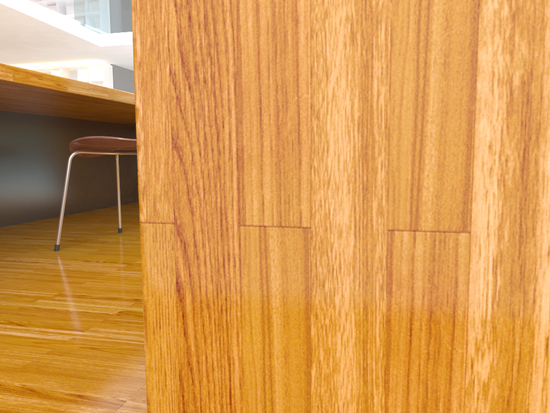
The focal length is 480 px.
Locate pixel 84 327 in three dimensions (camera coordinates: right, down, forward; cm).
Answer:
(-38, 24, 94)

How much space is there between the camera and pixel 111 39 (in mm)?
8659

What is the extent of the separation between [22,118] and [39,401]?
6.96ft

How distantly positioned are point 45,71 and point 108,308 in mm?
11360

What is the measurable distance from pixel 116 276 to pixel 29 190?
1427mm

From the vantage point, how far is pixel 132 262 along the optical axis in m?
1.51

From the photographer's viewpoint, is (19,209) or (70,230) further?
(19,209)

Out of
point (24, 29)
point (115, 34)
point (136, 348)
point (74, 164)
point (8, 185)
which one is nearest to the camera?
point (136, 348)

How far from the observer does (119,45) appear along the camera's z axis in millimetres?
8655

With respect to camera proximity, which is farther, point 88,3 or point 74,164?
point 88,3

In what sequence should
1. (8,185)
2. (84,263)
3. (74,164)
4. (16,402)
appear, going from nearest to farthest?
(16,402) < (84,263) < (8,185) < (74,164)

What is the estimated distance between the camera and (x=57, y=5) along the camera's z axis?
10.3 m

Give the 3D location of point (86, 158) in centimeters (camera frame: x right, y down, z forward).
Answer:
(-115, -29, 292)

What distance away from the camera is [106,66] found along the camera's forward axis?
10.2 m

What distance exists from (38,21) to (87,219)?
6.35m

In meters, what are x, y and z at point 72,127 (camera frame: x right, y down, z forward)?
(-1.18, -0.46, 2.78)

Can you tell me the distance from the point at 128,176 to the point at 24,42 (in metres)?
6.81

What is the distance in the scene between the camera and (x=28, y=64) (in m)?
10.3

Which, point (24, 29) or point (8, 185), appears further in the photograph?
point (24, 29)

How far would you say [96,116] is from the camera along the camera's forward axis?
2696 mm

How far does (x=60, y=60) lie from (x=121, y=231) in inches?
366

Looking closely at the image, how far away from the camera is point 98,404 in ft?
2.12

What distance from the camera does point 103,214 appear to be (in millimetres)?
2752
